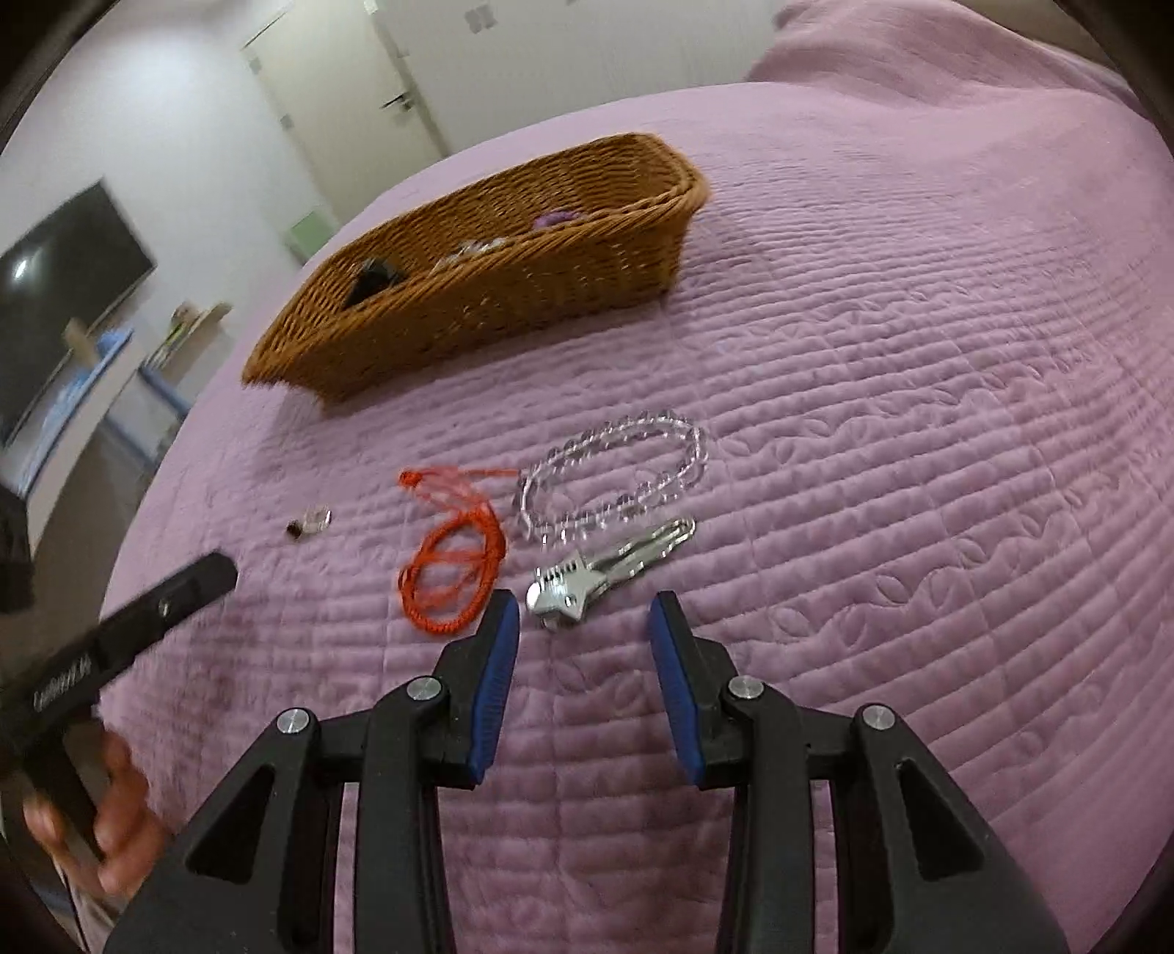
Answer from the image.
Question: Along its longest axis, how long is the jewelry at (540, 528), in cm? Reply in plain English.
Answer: Around 7.3 cm, longest side.

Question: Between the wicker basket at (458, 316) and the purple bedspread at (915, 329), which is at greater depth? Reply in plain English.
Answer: That's the wicker basket.

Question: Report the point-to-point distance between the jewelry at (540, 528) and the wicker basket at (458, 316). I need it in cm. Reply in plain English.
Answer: Straight line: 12.7 cm.

